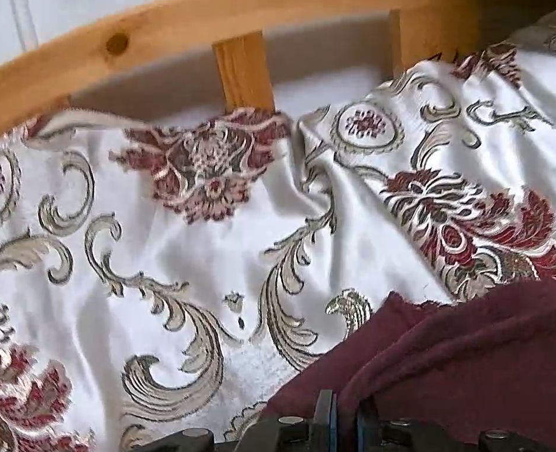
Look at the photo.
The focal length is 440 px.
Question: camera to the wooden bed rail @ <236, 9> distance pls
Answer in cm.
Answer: Somewhere near 37.8 cm.

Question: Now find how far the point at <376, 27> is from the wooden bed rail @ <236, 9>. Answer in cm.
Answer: Best guess: 15.2 cm.

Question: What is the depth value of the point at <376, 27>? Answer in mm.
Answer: That's 432 mm.

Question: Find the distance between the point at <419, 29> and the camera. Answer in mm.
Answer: Approximately 428 mm.

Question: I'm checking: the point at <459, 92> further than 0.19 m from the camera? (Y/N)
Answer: Y

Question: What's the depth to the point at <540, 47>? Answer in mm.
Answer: 367 mm from the camera.

